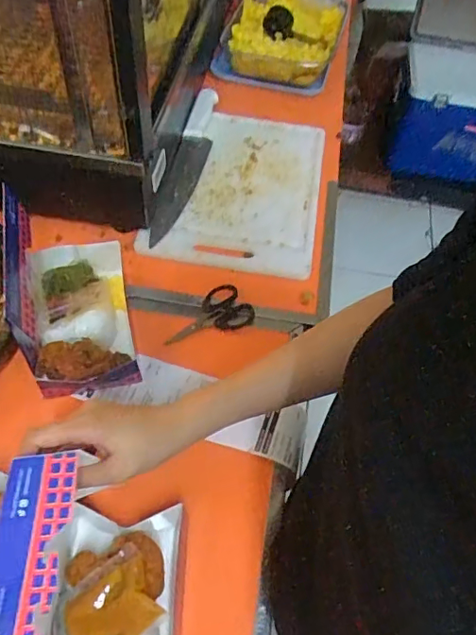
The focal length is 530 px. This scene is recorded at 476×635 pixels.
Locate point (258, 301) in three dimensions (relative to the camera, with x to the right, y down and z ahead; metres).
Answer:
(0.026, -0.020, 0.680)

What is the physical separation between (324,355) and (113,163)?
1.257 ft

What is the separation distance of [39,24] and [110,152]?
22.5 centimetres

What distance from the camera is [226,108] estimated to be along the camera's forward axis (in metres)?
0.922

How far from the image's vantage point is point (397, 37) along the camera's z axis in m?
1.809

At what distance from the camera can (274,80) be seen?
3.135ft

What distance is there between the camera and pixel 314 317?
66.9 centimetres

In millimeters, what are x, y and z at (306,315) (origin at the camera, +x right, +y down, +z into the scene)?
(88, -3, 670)

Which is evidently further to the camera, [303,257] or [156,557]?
[303,257]

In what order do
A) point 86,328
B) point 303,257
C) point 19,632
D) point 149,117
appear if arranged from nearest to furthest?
1. point 19,632
2. point 86,328
3. point 303,257
4. point 149,117

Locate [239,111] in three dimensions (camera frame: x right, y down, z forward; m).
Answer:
(0.003, -0.361, 0.934)

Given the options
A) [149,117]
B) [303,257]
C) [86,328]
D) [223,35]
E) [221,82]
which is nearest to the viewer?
[86,328]

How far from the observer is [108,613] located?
0.416 metres

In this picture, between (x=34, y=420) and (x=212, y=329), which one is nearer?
(x=34, y=420)

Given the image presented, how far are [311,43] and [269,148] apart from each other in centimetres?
27.7

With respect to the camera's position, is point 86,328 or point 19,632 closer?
point 19,632

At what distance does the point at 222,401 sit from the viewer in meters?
0.446

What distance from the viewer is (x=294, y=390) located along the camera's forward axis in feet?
1.486

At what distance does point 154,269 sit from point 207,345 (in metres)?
0.128

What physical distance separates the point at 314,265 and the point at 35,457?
453 mm

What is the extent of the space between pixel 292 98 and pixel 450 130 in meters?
1.017

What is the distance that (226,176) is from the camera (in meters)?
0.822

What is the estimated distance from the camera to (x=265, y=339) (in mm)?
659
